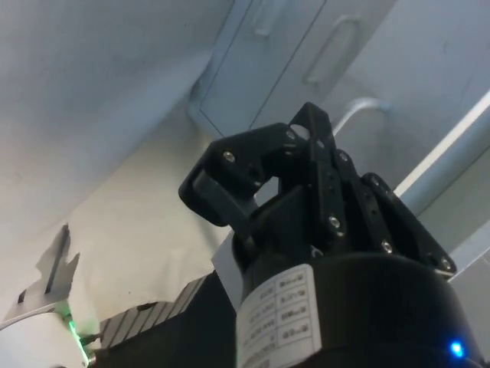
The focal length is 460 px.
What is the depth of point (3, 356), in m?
0.642
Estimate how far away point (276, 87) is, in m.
0.476
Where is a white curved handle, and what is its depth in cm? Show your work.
Pixel: (346, 23)
Edge pixels: (323, 45), (345, 58)
Size in the image = √((345 - 323)² + (58 - 45)²) = 26 px
Actual size ≈ 2.4 cm
Depth = focal length · actual size / size in the image = 460 · 2.4 / 26 = 42.5 cm
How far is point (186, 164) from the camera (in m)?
0.670
